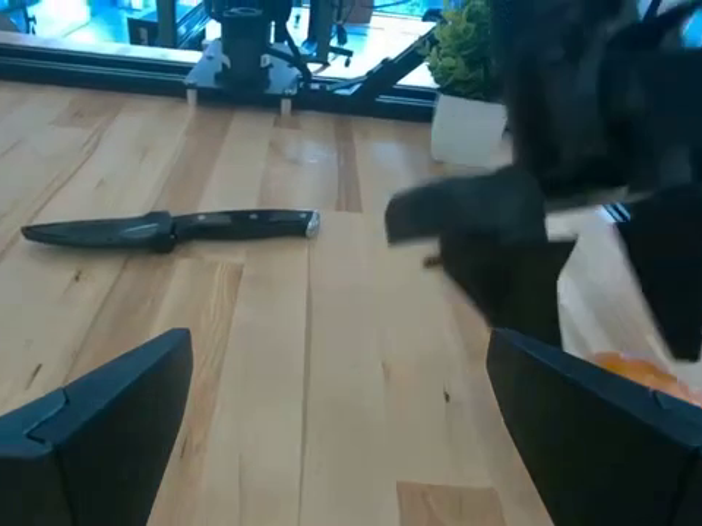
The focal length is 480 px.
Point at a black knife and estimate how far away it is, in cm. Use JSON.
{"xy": [151, 233], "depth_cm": 31.7}
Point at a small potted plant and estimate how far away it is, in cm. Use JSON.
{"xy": [459, 57], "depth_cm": 41.3}
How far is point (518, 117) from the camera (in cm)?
20.4
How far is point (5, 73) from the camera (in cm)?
53.8
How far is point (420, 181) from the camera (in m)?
0.442
